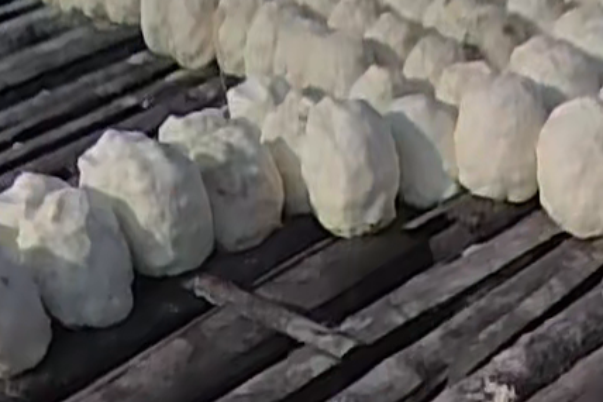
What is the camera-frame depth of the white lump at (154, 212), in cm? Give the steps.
Opposite edges: (106, 130), (197, 268)
True span parallel to the image plane ~ 14.1 cm
Span in the image = sqrt((197 - 106)**2 + (268 - 130)**2) = 165 px
Focal length ~ 1020 px
Depth = focal length * true span / span in the image = 1020 * 14.1 / 165 = 87.2 cm
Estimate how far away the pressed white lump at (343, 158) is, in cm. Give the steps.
Opposite edges: (349, 99), (349, 238)
True span parallel to the image plane ~ 11.9 cm
Span in the image = 238 - 99 = 139 px
Depth = focal length * true span / span in the image = 1020 * 11.9 / 139 = 87.3 cm
